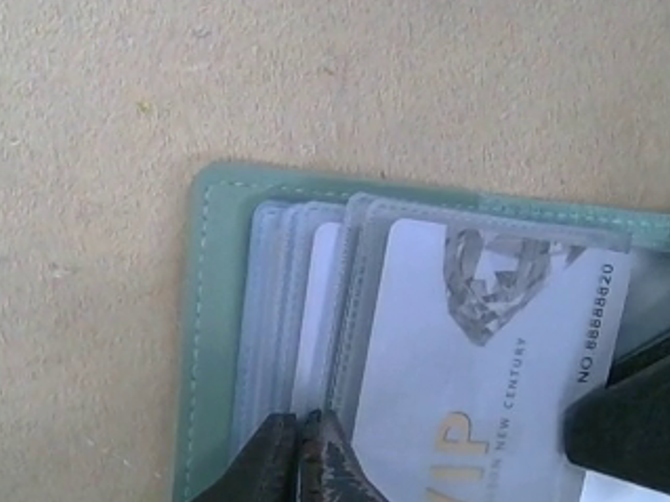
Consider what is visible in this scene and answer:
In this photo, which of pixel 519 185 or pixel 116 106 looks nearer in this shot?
pixel 116 106

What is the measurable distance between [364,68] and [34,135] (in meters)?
0.062

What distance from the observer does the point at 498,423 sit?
0.161 m

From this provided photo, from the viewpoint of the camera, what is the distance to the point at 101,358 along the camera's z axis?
0.154 meters

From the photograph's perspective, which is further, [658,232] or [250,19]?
[658,232]

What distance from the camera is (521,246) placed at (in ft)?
0.514

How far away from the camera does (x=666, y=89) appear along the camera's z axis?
0.578 ft

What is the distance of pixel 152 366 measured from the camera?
15.7 centimetres

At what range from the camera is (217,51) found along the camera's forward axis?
152mm

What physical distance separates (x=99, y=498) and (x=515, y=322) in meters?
0.088

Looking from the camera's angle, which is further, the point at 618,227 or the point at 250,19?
the point at 618,227

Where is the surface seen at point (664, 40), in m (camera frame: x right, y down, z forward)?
(0.070, -0.045, 0.175)

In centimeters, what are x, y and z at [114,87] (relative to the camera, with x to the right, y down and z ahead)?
(-4.0, -2.9, 14.8)

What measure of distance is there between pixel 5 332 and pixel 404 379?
0.074 m

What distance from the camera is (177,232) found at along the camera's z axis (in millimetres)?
155

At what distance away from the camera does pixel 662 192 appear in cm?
18.0

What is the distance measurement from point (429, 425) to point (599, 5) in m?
0.093

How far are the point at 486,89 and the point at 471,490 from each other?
0.265 feet

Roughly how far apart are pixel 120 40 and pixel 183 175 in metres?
0.026

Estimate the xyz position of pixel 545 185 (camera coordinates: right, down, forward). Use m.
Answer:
(0.044, -0.014, 0.172)

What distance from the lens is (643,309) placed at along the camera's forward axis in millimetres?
178
